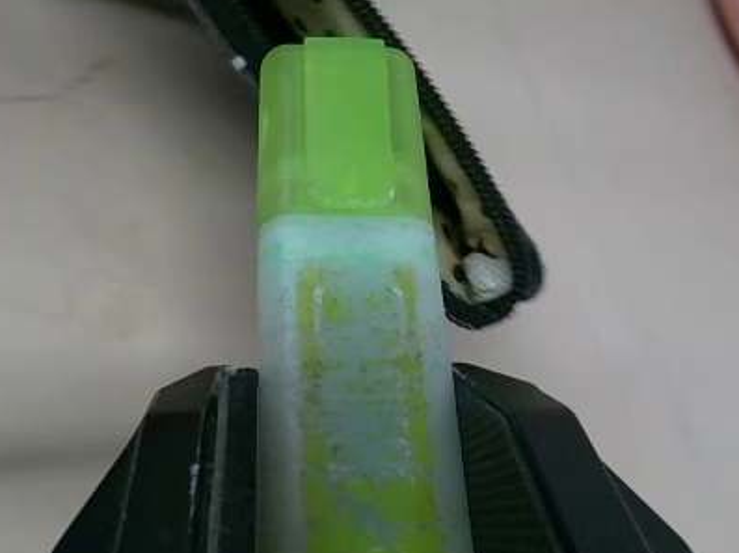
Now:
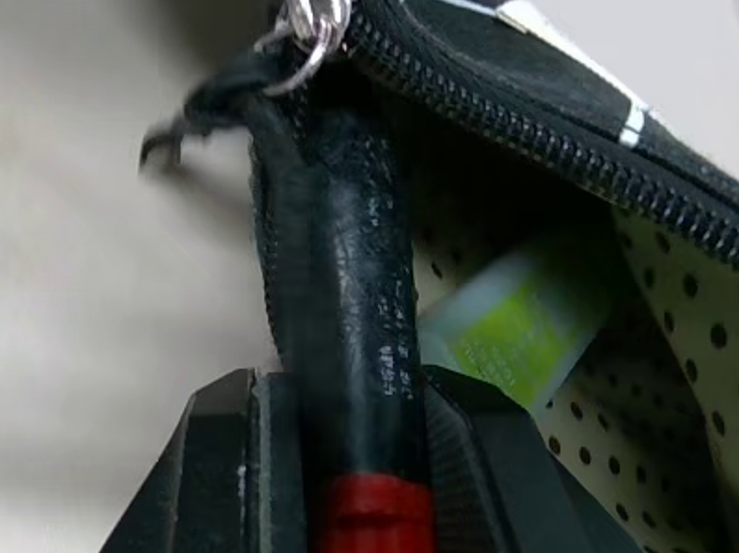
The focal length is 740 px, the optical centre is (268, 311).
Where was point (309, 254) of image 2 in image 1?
moved
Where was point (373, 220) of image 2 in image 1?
moved
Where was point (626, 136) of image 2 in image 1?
moved
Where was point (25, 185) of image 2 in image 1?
out of view
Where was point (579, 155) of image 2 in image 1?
moved
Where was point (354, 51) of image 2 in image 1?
moved
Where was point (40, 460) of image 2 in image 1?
out of view
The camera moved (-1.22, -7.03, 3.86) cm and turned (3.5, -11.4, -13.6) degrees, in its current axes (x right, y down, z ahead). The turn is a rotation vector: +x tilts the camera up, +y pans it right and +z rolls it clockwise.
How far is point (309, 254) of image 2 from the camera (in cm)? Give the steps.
Match in image 1: it moved, so can't triangulate
Estimated depth ≈ 9.1 cm
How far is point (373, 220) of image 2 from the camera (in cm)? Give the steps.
Match in image 1: it moved, so can't triangulate
Estimated depth ≈ 9.1 cm
